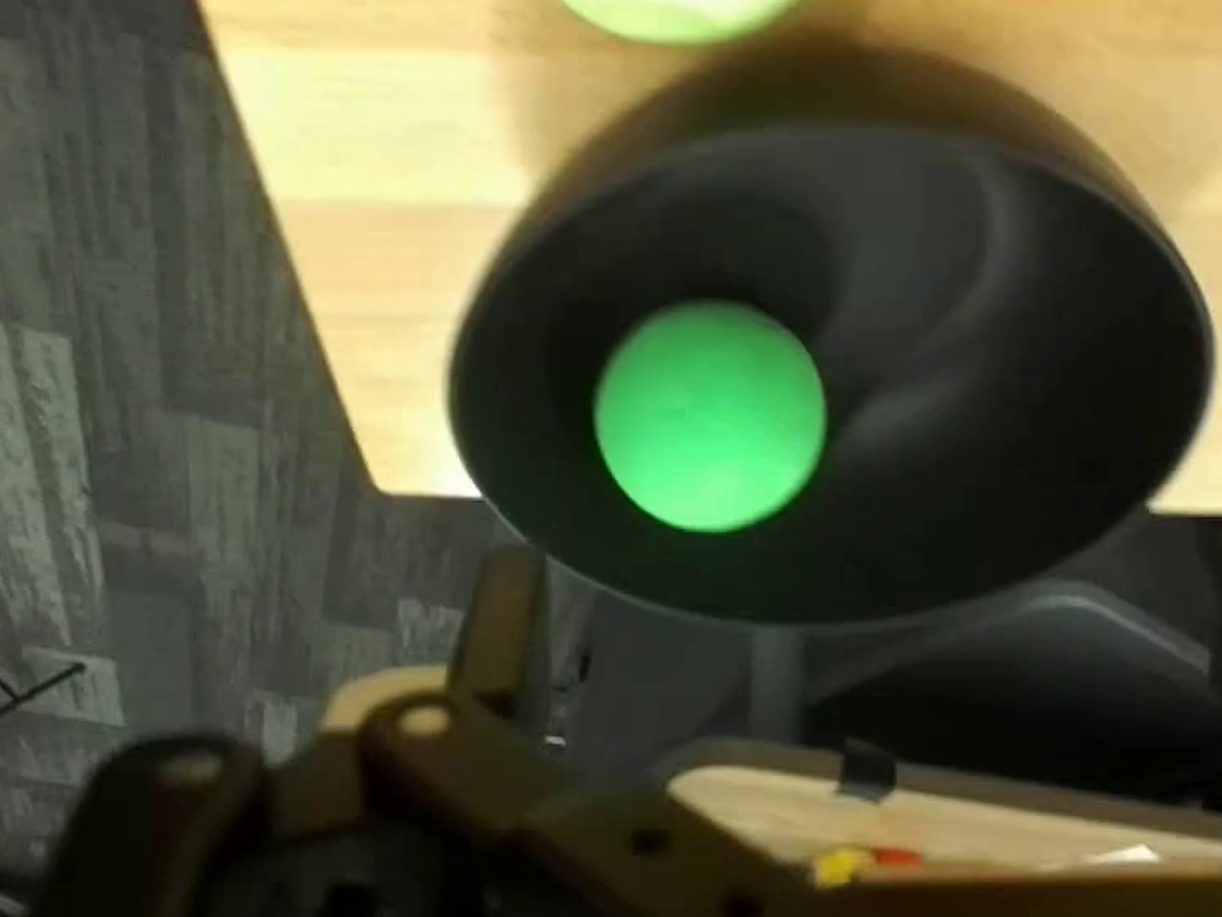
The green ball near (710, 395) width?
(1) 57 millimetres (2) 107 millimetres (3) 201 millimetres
1
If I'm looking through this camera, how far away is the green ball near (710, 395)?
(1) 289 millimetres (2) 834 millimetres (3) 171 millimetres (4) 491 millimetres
1
